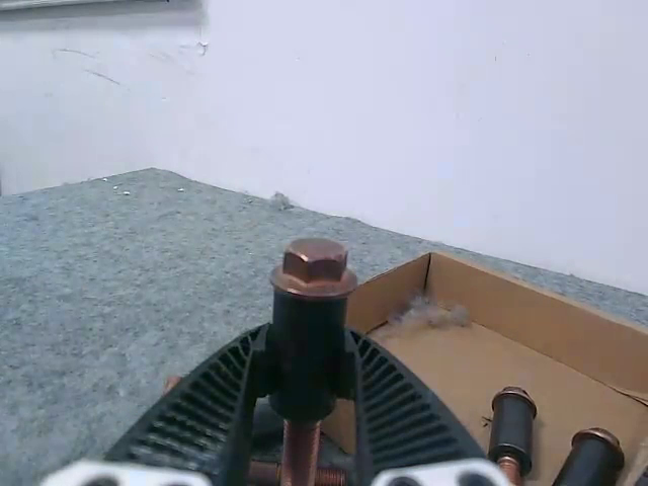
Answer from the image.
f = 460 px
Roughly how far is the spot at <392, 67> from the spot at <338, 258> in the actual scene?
42.1cm
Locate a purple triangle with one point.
not in view
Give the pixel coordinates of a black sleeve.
<306, 329>
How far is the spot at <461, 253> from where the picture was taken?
49.1cm
